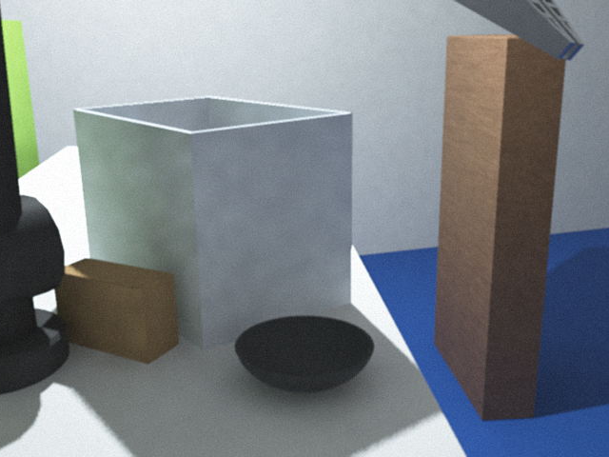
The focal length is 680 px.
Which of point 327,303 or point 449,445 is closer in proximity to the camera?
point 449,445

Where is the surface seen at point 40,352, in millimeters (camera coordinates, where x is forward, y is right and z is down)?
(611, -243, 114)

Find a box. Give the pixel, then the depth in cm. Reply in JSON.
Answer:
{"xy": [119, 308], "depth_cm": 65.0}

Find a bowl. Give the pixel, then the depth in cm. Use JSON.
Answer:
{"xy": [304, 352], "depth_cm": 66.3}

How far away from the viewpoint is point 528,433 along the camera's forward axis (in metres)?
2.11

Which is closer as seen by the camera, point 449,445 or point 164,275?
point 449,445

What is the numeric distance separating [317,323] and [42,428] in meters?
0.27

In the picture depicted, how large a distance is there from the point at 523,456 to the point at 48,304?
1627 millimetres

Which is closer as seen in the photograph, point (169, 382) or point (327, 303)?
point (169, 382)

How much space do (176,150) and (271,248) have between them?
14.4 cm

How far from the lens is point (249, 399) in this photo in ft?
1.93

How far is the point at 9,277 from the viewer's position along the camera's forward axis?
1.942 feet

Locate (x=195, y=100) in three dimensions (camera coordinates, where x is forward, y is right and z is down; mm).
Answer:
(942, -152, -179)

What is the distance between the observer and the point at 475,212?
2.16 m

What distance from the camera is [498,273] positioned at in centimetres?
203.7

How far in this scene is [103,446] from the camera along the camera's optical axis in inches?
20.59

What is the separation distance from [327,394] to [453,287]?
1.89 metres

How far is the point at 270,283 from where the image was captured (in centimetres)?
71.4

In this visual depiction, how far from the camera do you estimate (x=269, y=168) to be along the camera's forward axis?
0.68 meters
